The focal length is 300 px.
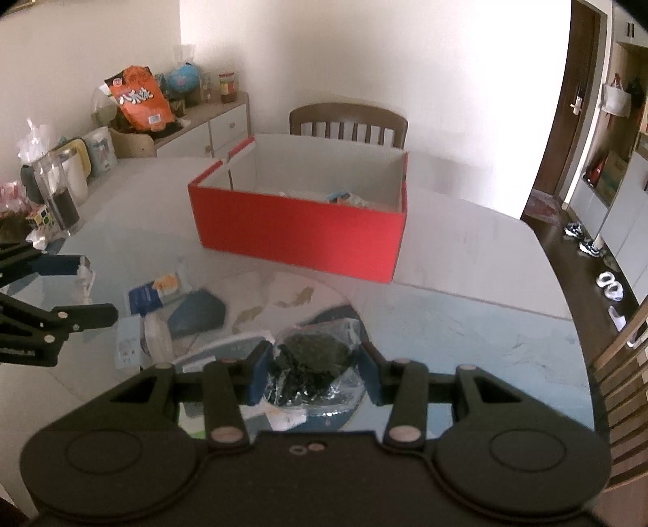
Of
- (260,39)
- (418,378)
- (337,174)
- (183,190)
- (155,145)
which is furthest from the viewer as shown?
(260,39)

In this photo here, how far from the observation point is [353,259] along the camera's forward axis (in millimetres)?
372

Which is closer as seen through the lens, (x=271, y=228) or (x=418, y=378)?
(x=418, y=378)

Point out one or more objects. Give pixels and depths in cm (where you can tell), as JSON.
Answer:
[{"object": "box", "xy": [299, 239], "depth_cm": 37.0}, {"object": "white wipes pack", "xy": [227, 348], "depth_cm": 25.3}, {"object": "glass tabletop", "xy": [465, 336]}, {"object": "blue tissue pack", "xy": [156, 290], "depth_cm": 35.0}, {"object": "pale blue carton", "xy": [127, 345], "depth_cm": 27.0}]

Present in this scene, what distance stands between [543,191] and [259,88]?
2.846 meters

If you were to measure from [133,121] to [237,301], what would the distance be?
777 millimetres

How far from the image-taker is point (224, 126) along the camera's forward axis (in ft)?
3.416

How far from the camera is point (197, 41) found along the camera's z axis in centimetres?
97.1

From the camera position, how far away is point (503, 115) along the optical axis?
881 millimetres

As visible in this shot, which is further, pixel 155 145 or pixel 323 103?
pixel 323 103

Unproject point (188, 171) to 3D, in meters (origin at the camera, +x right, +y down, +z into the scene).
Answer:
(-0.306, -0.248, 0.634)

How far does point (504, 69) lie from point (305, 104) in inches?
32.41

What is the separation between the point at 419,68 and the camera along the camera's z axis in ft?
2.883

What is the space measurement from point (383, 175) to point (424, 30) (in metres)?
0.812

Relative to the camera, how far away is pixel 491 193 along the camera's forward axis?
1.127m

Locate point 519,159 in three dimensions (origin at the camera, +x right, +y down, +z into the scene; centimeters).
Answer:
(83.6, -48.6, 97.8)

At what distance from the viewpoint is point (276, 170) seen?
0.536 meters

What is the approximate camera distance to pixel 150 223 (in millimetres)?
483
